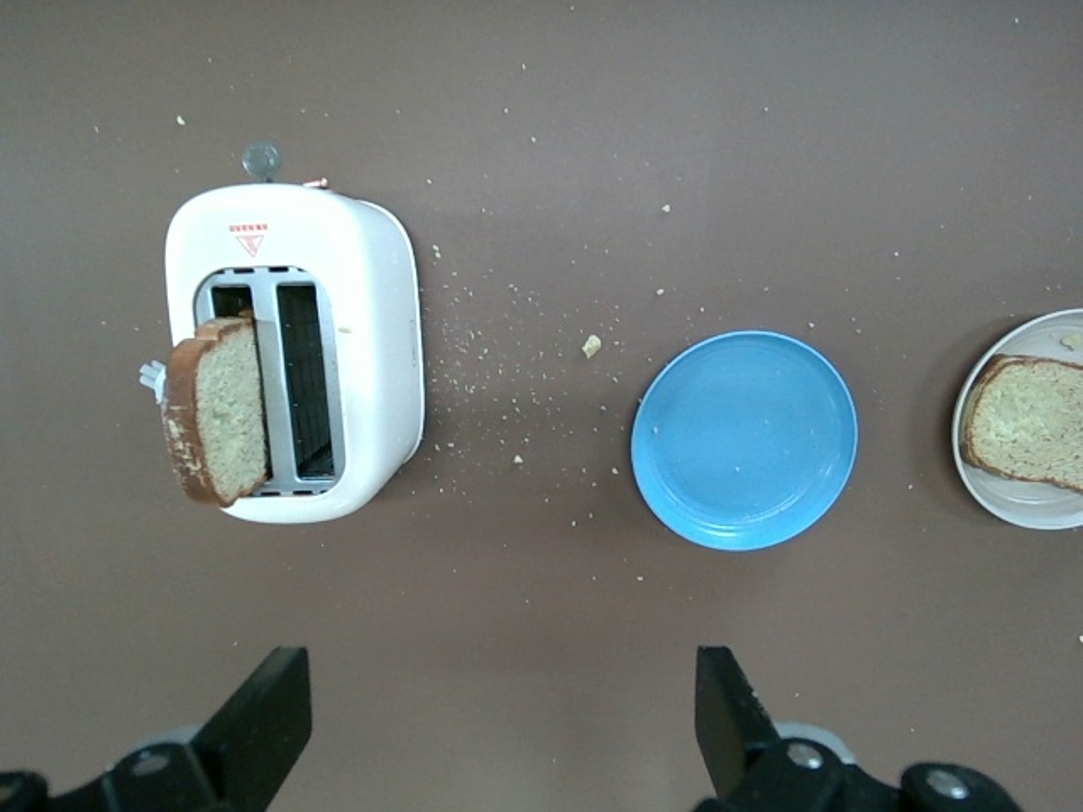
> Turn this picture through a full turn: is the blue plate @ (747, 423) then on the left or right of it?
right
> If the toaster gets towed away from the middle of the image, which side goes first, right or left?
left
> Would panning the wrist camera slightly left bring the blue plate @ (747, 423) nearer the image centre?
no
